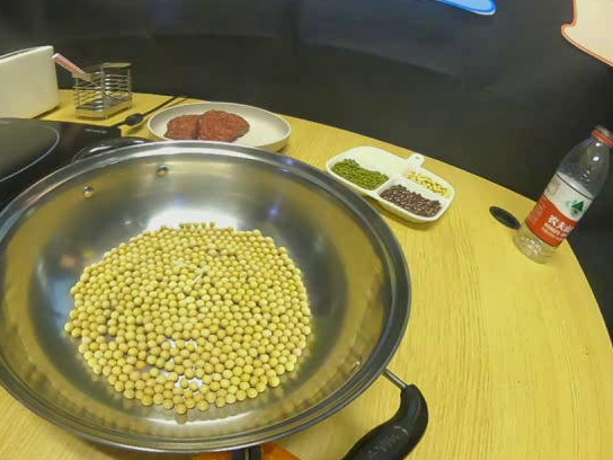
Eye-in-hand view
Depth reading at the surface at (223,71)?
Answer: ~0.684 m
How much extra depth does the surface at (238,64) have over the surface at (278,373)?
Answer: ~0.465 m
camera to the surface at (318,114) distance pls
Answer: ~0.701 m
How far off is the surface at (114,209) from whoever took this picture?
Answer: ~0.263 m
